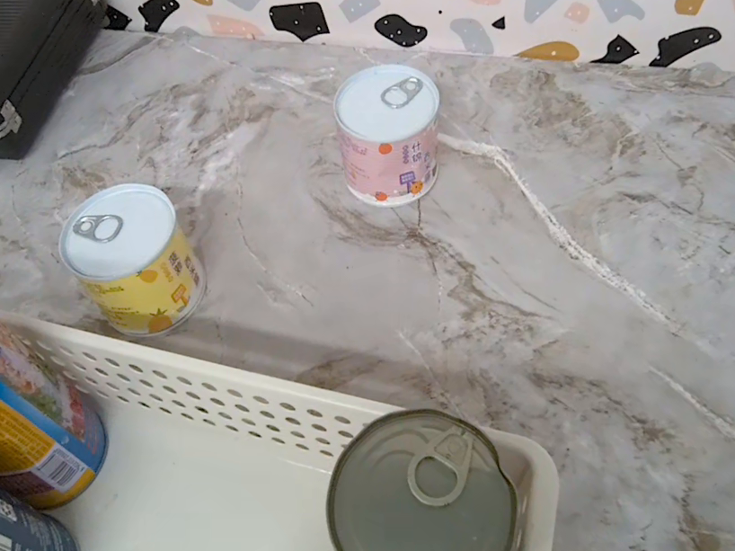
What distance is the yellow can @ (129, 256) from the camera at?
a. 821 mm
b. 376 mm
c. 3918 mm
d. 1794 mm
b

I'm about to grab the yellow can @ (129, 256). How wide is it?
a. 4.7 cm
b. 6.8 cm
b

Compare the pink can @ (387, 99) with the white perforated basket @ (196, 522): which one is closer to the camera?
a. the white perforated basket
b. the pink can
a

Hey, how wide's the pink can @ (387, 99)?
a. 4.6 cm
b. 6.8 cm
b

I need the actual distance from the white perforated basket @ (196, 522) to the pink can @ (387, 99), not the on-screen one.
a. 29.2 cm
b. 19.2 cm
a

